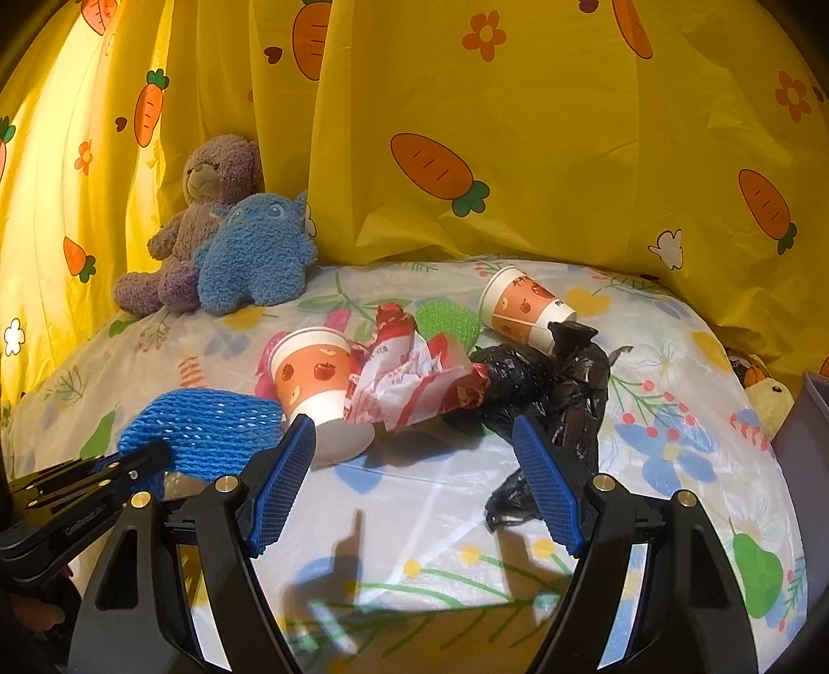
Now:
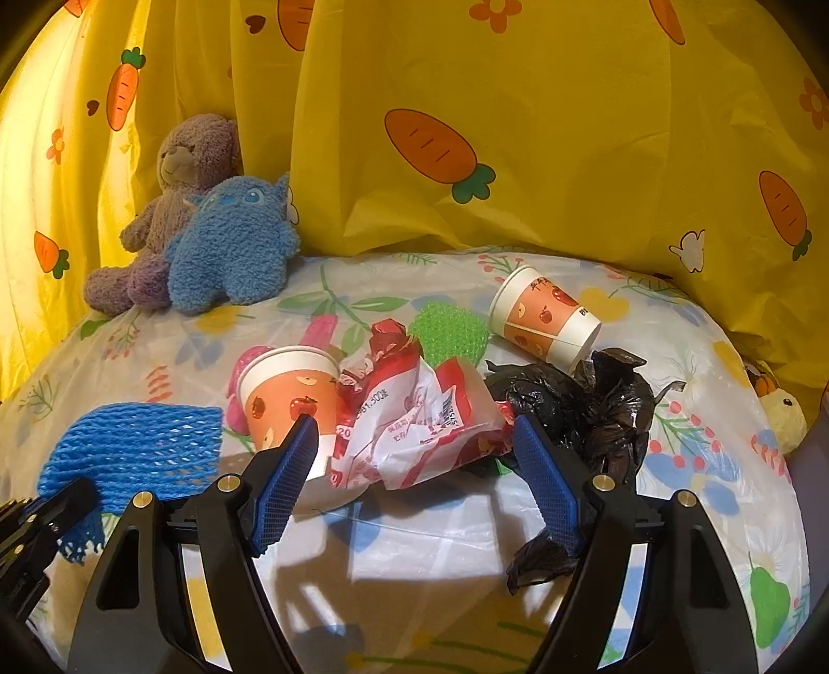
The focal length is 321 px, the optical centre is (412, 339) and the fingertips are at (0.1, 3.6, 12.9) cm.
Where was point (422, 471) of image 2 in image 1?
[413, 410]
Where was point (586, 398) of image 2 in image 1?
[552, 366]
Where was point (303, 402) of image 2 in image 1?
[325, 367]
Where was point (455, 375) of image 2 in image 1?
[442, 344]
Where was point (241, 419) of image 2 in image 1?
[270, 387]
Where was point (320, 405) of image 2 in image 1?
[338, 369]
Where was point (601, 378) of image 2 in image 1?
[561, 347]
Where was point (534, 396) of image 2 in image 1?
[506, 362]
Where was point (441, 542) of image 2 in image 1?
[432, 486]
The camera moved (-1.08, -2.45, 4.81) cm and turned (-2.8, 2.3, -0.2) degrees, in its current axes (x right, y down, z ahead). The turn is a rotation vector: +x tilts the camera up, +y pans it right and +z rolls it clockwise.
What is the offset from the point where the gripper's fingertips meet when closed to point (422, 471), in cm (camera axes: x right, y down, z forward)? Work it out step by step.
Same point in image 1: (413, 410)
Lens distortion: too large to triangulate
Estimated depth ~ 12.3 cm
Right of the camera ~ 0.4 cm
Down from the camera ~ 5.4 cm
Offset = (right, down, depth) - fingertips = (0.4, 5.4, 12.3) - (0.1, 3.6, 12.9) = (0.3, 1.8, -0.6) cm
Is that point where the fingertips would close? maybe
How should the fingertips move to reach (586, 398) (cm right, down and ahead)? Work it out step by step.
Same point in image 1: (552, 366)
Lens distortion: too large to triangulate
Estimated depth ~ 15.4 cm
Right of the camera ~ 9.5 cm
Down from the camera ~ 3.2 cm
Offset = (right, down, depth) - fingertips = (9.5, 3.2, 15.4) - (0.1, 3.6, 12.9) = (9.4, -0.4, 2.5) cm
Is that point where the fingertips would close? no
